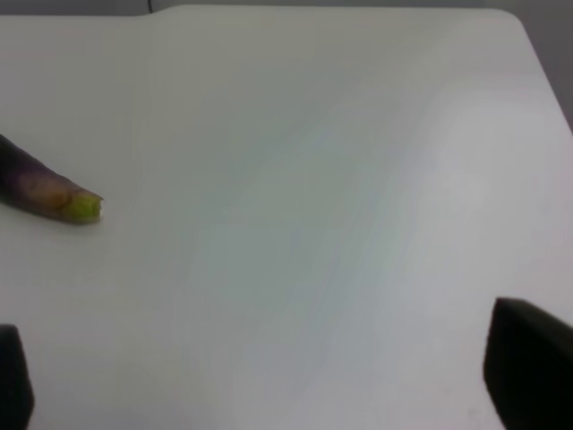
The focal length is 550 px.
**Question:** Under 20 centimetres from the camera, the surface at 99,194? Yes or no?
**Answer:** no

**Question:** Please tell me the depth of the surface at 284,417 as seen from the camera. No need to be exact. Write numbers in words.
**Answer:** thirty-five centimetres

**Question:** What's the range from the camera to the surface at 354,344? No need to be exact. Write numbers in words.
**Answer:** thirty-nine centimetres

**Question:** Is the surface at 21,174 farther from the camera than the surface at 553,98? Yes or no?
**Answer:** no

**Question:** Please report the distance between the lens and the surface at 72,270. No need to be exact. Write numbers in words.
**Answer:** forty-two centimetres

**Question:** How far does the surface at 284,417 sit from the surface at 553,98? No need to be exact. Write numbers in words.
**Answer:** forty-one centimetres

**Question:** What is the distance between the camera and the surface at 90,98? No need to be exact. Write numbers in words.
**Answer:** fifty-two centimetres

